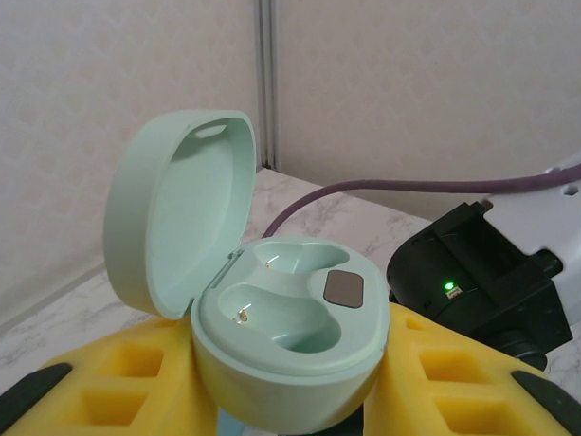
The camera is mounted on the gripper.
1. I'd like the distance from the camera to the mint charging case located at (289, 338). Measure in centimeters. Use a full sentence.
Judging by eye, the mint charging case located at (289, 338) is 7.5 cm from the camera.
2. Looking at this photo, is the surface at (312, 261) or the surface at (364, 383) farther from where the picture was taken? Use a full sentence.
Depth comparison of the surface at (312, 261) and the surface at (364, 383): the farther is the surface at (312, 261).
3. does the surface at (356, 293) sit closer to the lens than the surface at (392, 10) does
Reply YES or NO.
YES
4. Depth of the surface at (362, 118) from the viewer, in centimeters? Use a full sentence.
The camera is separated from the surface at (362, 118) by 78.5 cm.
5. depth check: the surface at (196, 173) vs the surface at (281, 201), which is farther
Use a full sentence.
Between the surface at (196, 173) and the surface at (281, 201), the object deeper in the scene is the surface at (281, 201).
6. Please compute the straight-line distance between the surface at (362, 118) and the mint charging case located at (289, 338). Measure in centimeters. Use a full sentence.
The estimated distance from the mint charging case located at (289, 338) to the surface at (362, 118) is 76.5 cm.
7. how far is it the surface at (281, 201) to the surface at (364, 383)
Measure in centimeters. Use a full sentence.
The segment joining the surface at (281, 201) and the surface at (364, 383) has a length of 72.9 cm.
